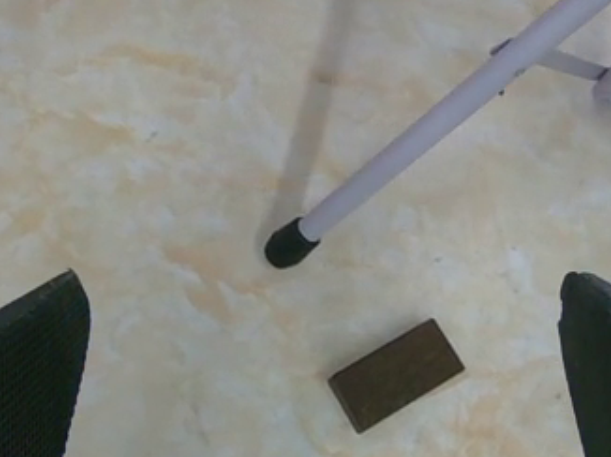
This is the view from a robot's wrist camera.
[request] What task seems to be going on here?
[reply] The gripper seems to be getting ready to pick something up off the floor.
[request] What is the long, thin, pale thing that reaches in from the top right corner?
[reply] It is a pale tube that looks like the leg of a stand or a piece of folding furniture.
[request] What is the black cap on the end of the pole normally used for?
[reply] It is normally used to stop the leg slipping and to protect the floor from scratches.
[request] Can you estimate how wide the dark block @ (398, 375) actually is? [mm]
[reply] 30 mm
